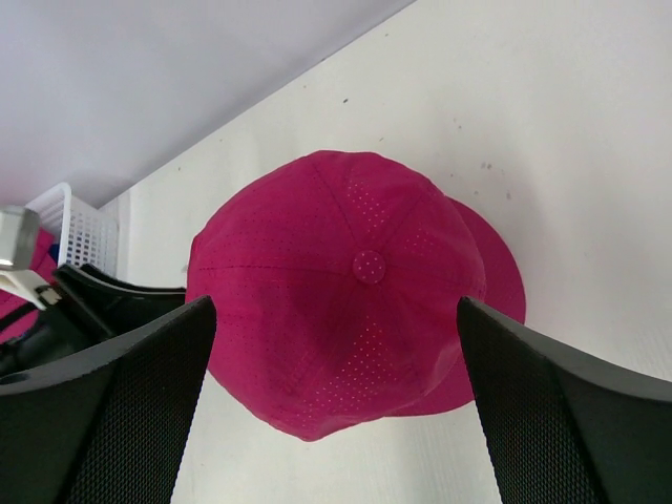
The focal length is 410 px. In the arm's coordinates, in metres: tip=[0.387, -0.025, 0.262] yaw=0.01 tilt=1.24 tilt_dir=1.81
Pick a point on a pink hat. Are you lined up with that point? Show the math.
Pink hat: at (337, 267)
Where the gripper would land if lowered straight down: (388, 314)
Gap right in the image ≈ -0.015 m
Gap up in the image ≈ 0.019 m
Image right, in the arm's axes = (cos(yaw), sin(yaw)) = (cos(0.01), sin(0.01)) = (1.000, 0.010)
Image up, in the arm's axes = (-sin(yaw), cos(yaw)) = (-0.010, 1.000)
Move = gap right × image right + gap up × image up = -0.015 × (1.000, 0.010) + 0.019 × (-0.010, 1.000) = (-0.015, 0.019) m
Goal = tip + move = (0.387, -0.025) + (-0.015, 0.019) = (0.372, -0.006) m
Length of the move = √((-0.015)² + 0.019²) = 0.024 m
Lined up (within 0.02 m)? 0.024 ≥ 0.02, so no
